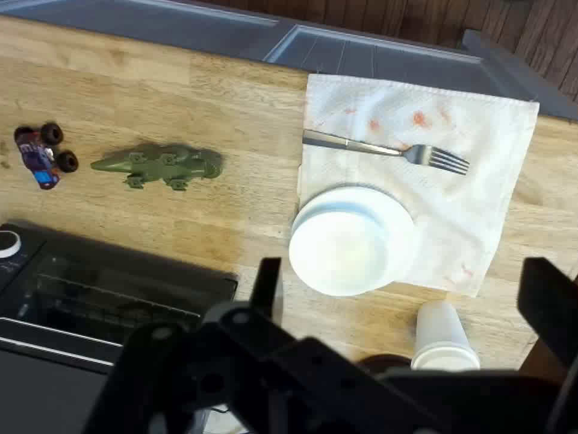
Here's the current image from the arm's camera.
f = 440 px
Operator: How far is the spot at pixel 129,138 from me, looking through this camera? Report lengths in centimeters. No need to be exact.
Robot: 60 cm
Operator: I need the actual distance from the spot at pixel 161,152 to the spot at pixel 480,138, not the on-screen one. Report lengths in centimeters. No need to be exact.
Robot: 39 cm
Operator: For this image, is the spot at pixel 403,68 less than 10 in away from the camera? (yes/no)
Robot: no
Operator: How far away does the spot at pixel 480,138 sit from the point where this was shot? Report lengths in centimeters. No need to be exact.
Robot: 53 cm
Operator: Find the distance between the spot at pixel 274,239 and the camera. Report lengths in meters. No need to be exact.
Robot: 0.65 m
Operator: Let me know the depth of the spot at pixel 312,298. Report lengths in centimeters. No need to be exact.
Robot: 70 cm
